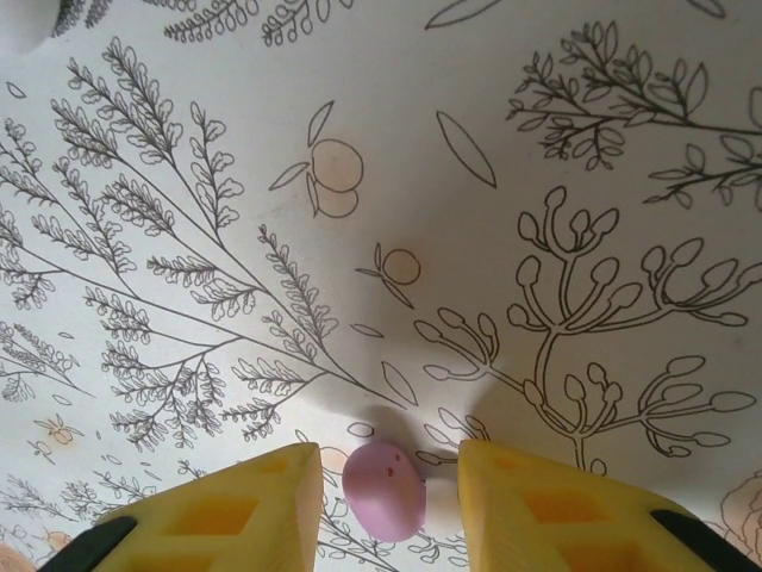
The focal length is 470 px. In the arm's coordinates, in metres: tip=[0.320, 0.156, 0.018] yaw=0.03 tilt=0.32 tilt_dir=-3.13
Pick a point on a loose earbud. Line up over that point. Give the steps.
Loose earbud: at (383, 486)
Where the gripper would land: (393, 455)
Offset right in the picture ≈ -0.001 m
Offset up in the picture ≈ -0.006 m
Picture right, in the arm's axes = (cos(yaw), sin(yaw)) = (cos(0.03), sin(0.03)) = (1.000, 0.030)
Picture up, in the arm's axes = (-sin(yaw), cos(yaw)) = (-0.030, 1.000)
Move = offset right × picture right + offset up × picture up = -0.001 × (1.000, 0.030) + (-0.006) × (-0.030, 1.000) = (-0.001, -0.006) m
New position = tip + move = (0.320, 0.156) + (-0.001, -0.006) = (0.319, 0.150) m
Distance to move = √((-0.001)² + (-0.006)²) = 0.006 m
Lined up before the move (within 0.02 m)? 0.006 < 0.02, so yes
